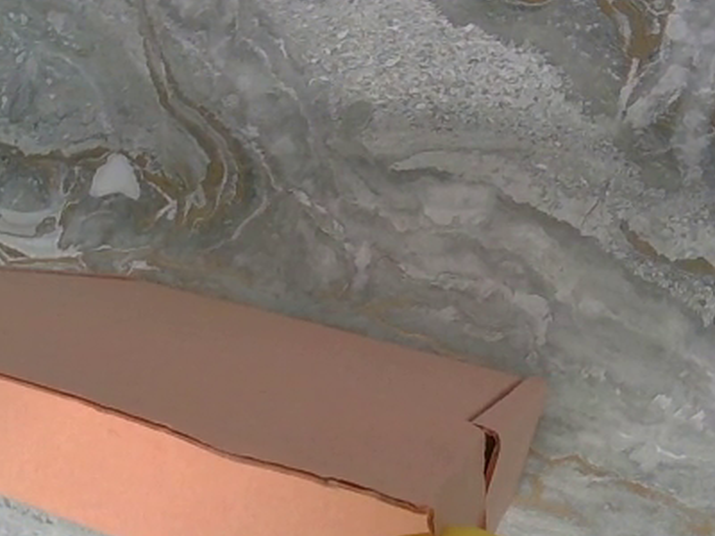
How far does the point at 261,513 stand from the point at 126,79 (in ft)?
0.737

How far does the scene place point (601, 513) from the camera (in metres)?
0.206

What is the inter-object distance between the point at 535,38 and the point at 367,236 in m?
0.091

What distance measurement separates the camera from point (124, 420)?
0.121 meters

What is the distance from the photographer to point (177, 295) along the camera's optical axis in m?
0.252

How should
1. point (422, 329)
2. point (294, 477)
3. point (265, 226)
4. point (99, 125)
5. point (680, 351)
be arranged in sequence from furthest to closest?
point (99, 125) > point (265, 226) > point (422, 329) > point (680, 351) > point (294, 477)

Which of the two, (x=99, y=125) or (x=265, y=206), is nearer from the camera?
(x=265, y=206)

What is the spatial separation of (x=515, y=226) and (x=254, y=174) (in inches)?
3.84

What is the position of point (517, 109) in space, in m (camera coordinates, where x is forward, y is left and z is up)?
(0.238, -0.055, 0.054)

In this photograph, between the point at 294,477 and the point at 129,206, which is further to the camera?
the point at 129,206

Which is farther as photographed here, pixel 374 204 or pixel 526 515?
pixel 374 204

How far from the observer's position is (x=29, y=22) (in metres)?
0.306

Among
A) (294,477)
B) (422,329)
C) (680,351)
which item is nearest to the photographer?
(294,477)

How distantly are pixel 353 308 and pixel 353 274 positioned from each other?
12 millimetres

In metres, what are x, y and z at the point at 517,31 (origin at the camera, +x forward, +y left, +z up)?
(0.244, -0.056, 0.083)

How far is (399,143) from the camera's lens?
9.79 inches

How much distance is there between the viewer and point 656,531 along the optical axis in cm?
20.0

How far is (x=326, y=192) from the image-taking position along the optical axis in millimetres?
253

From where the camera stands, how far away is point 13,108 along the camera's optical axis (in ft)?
0.984

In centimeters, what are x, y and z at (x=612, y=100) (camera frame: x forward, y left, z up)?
(22.9, -8.6, 5.6)

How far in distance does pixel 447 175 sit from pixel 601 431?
0.099 meters

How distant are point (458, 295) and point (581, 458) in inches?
2.59

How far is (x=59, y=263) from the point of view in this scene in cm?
28.0
